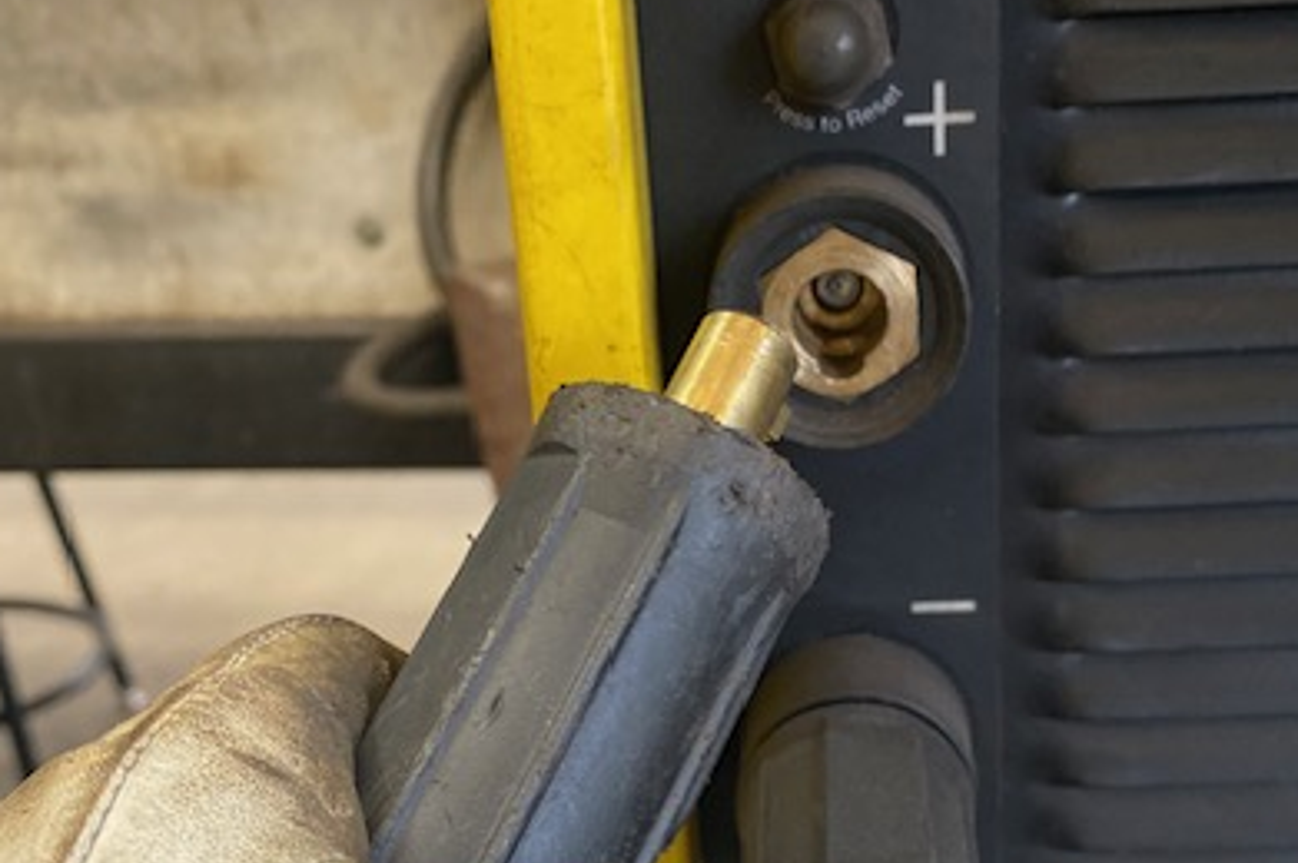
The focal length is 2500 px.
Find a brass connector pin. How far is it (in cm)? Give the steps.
Pixel: (738, 373)
Opposite edges: (698, 326), (781, 429)
Span in the image = √((781 - 698)² + (429 - 326)²) = 132 px
Physical span ≈ 1.6 cm
Distance = focal length × physical span / span in the image = 2500 × 1.6 / 132 = 30.3 cm
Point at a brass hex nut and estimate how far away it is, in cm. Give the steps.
Pixel: (844, 313)
Opposite edges: (811, 240), (878, 386)
Span in the image = √((878 - 811)² + (386 - 240)²) = 161 px
Physical span ≈ 2.2 cm
Distance = focal length × physical span / span in the image = 2500 × 2.2 / 161 = 34.2 cm
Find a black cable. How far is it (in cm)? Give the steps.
Pixel: (433, 243)
Opposite edges: (390, 416), (476, 21)
Span in the image = √((476 - 390)² + (416 - 21)²) = 404 px
Physical span ≈ 11.8 cm
Distance = focal length × physical span / span in the image = 2500 × 11.8 / 404 = 73.0 cm
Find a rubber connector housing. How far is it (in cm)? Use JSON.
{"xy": [592, 652], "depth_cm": 29.6}
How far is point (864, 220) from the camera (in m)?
0.339
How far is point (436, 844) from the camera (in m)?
0.298
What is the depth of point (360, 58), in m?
0.733
